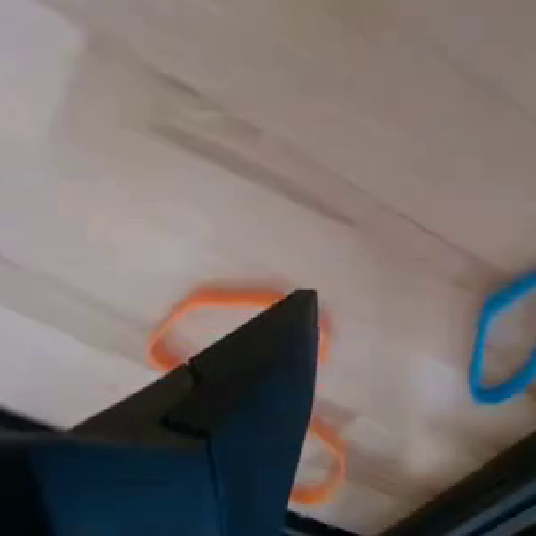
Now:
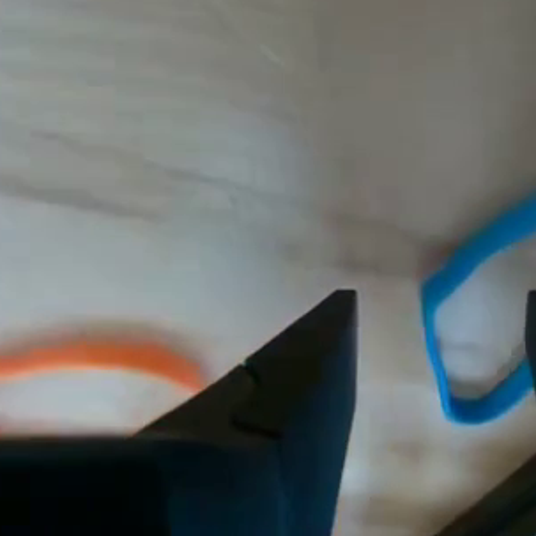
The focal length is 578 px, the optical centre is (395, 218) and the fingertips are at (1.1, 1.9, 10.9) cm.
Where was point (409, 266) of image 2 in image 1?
[479, 286]
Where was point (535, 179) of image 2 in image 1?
out of view
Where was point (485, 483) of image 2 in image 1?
[479, 459]
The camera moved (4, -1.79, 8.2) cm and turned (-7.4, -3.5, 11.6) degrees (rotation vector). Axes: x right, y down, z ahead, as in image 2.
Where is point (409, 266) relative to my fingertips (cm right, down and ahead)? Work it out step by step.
Same point in image 1: (479, 286)
Lens distortion: small
Without the rotation = (479, 286) rotated by (7.4, 3.5, -11.6) degrees = (519, 190)
Parallax in x = 519 - 409 = 110 px
Pixels from centre = 519 - 395 = 124 px
Depth = (focal length * move right - pixels from centre * move ahead) / parallax = (578 * 4 - 124 * 8.2) / 110 = (2312 - 1016.8) / 110 = 1295.2 / 110 = 11.8 cm
Right of the camera = (x - centre x) * depth / focal length = (409 - 395) * 11.8 / 578 = 0.3 cm
Down from the camera = (y - centre y) * depth / focal length = (266 - 218) * 11.8 / 578 = 1.0 cm
Offset = (right, down, depth) - fingertips = (0.3, 1.0, 11.8) - (1.1, 1.9, 10.9) = (-0.8, -0.9, 0.9) cm
Would the fingertips close on that exact spot? maybe
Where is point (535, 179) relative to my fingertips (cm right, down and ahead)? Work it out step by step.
Same point in image 1: out of view, so can't triangulate
Estimated depth: about 9.6 cm
Right of the camera = (x - centre x) * depth / focal length = (535 - 395) * 9.6 / 578 = 2.3 cm
Down from the camera = (y - centre y) * depth / focal length = (179 - 218) * 9.6 / 578 = -0.6 cm
Offset = (right, down, depth) - fingertips = (2.3, -0.6, 9.6) - (1.1, 1.9, 10.9) = (1.2, -2.5, -1.3) cm
Would the fingertips close on that exact spot? no
